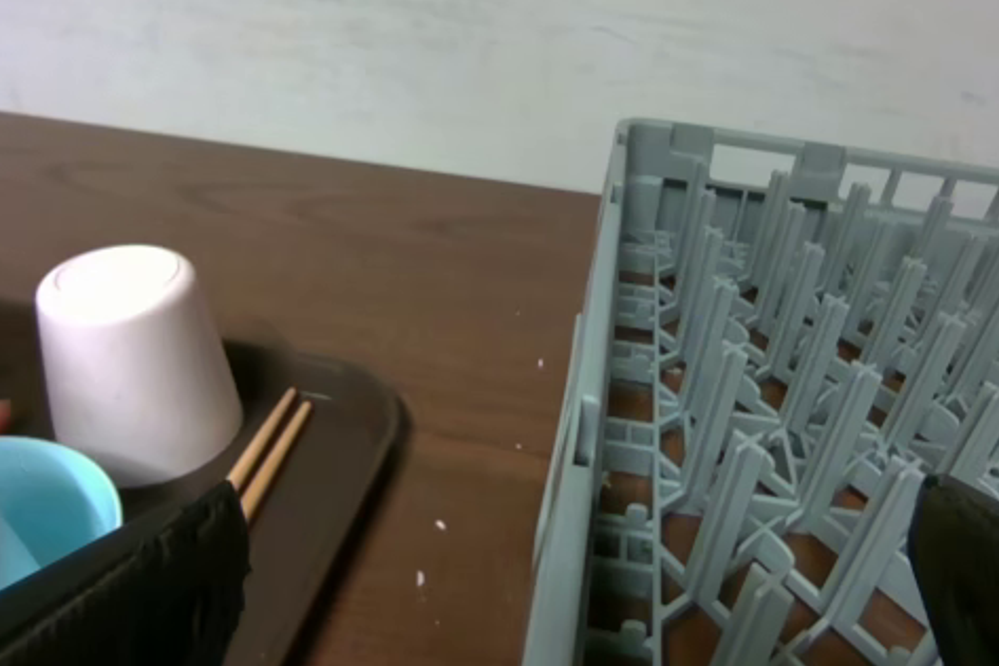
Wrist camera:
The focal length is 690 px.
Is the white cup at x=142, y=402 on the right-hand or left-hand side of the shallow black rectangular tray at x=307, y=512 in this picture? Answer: left
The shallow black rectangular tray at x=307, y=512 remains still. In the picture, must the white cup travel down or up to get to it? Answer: down
